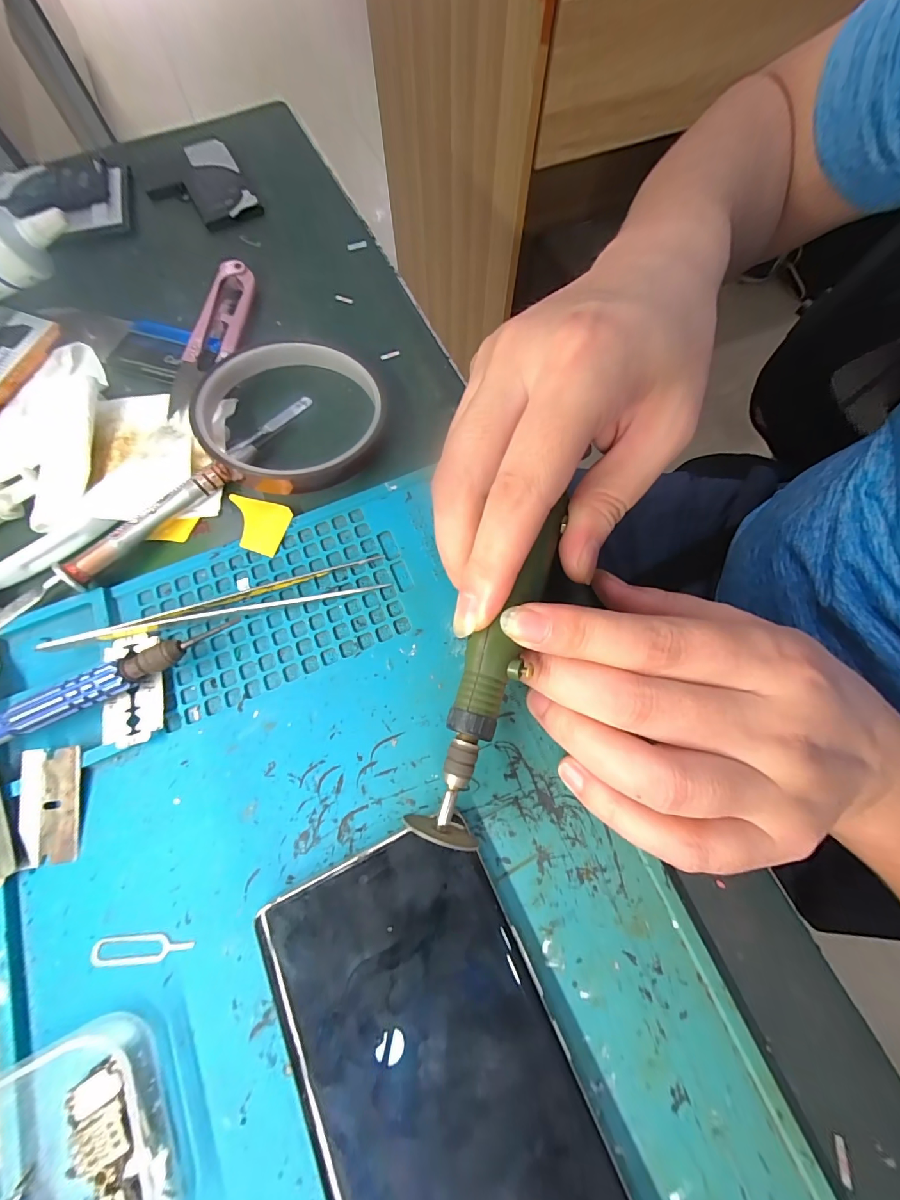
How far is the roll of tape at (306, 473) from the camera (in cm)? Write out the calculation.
Opposite edges: (189, 417), (386, 417)
Real size ~ 9.3 cm
Size in the image = 386 - 189 = 197 px
Focal length ~ 390 px
Distance = focal length * real size / size in the image = 390 * 9.3 / 197 = 18.4 cm
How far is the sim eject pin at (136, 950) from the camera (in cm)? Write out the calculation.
Opposite edges: (90, 953), (195, 945)
Real size ~ 3.5 cm
Size in the image = sqrt((195 - 90)**2 + (953 - 945)**2) = 105 px
Distance = focal length * real size / size in the image = 390 * 3.5 / 105 = 13.0 cm
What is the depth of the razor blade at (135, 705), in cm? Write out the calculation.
Opposite edges: (133, 636), (132, 746)
Real size ~ 4.3 cm
Size in the image = sqrt((133 - 132)**2 + (746 - 636)**2) = 110 px
Distance = focal length * real size / size in the image = 390 * 4.3 / 110 = 15.2 cm
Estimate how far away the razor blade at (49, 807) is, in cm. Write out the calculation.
Opposite edges: (50, 751), (48, 865)
Real size ~ 4.1 cm
Size in the image = sqrt((50 - 48)**2 + (865 - 751)**2) = 114 px
Distance = focal length * real size / size in the image = 390 * 4.1 / 114 = 14.0 cm
